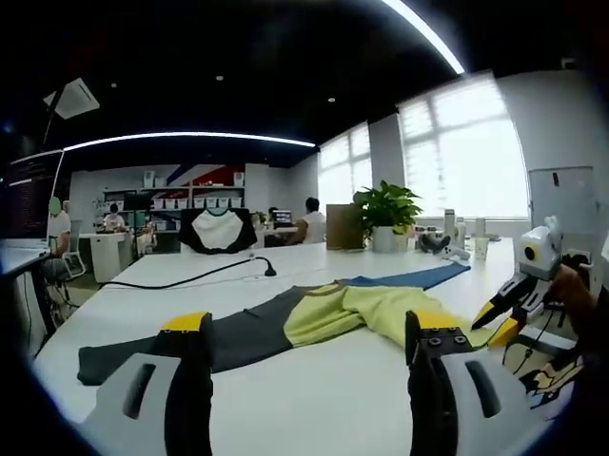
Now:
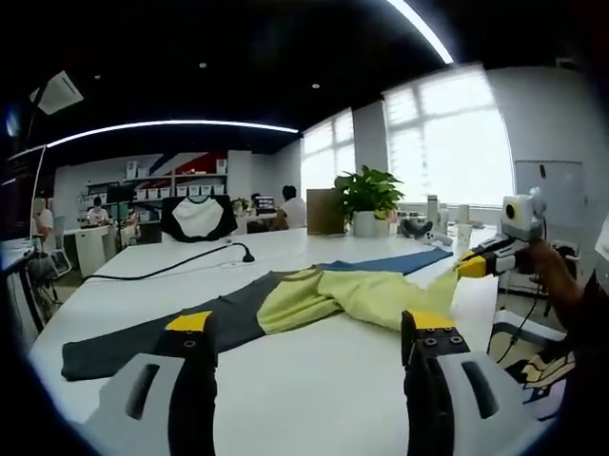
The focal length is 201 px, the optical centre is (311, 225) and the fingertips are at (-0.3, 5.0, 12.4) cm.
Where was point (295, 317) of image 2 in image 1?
[321, 331]
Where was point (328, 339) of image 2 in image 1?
[353, 352]
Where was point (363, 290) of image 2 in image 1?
[386, 305]
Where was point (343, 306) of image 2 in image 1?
[367, 320]
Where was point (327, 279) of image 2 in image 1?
[351, 294]
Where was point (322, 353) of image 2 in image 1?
[347, 365]
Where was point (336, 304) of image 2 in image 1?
[360, 318]
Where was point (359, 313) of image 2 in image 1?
[382, 327]
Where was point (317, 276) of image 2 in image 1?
[341, 291]
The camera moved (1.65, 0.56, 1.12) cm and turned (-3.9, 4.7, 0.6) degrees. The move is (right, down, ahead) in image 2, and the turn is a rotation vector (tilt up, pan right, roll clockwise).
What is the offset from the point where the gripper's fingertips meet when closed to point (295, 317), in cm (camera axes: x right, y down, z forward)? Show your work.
Match in image 1: (321, 331)
Lens distortion: too large to triangulate
Estimated depth ~ 25.7 cm
Right of the camera ~ -2.2 cm
Down from the camera ~ 12.8 cm
From the fingertips = (right, down, depth) - fingertips = (-2.2, 12.8, 25.7) - (-0.3, 5.0, 12.4) = (-1.9, 7.8, 13.3) cm
Between the fingers? no
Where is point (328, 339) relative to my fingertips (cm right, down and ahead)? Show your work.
Match in image 1: (353, 352)
Lens distortion: too large to triangulate
Estimated depth ~ 21.9 cm
Right of the camera ~ 2.1 cm
Down from the camera ~ 14.1 cm
From the fingertips = (right, down, depth) - fingertips = (2.1, 14.1, 21.9) - (-0.3, 5.0, 12.4) = (2.4, 9.1, 9.5) cm
Between the fingers? no
